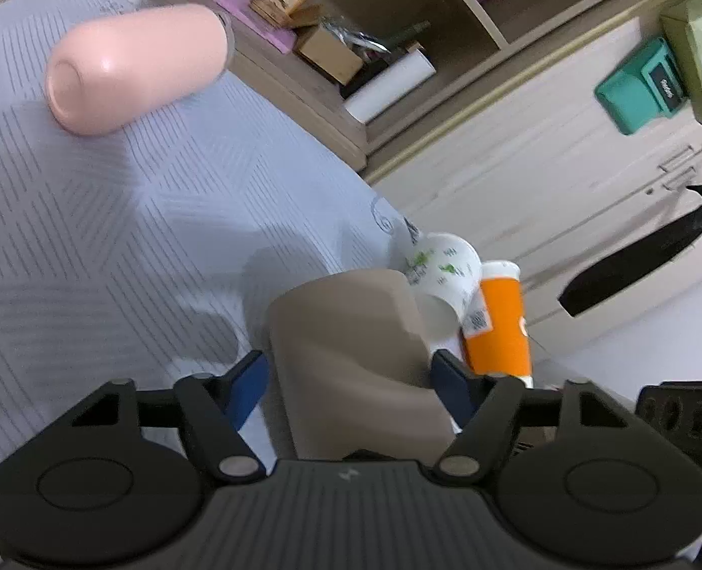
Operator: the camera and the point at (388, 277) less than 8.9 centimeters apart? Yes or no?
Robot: No.
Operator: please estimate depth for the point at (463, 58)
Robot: 54.8 centimeters.
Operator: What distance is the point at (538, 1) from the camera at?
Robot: 46.3 centimeters.
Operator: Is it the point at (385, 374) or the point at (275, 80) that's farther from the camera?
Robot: The point at (275, 80).
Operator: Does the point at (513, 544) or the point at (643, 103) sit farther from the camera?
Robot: The point at (643, 103).
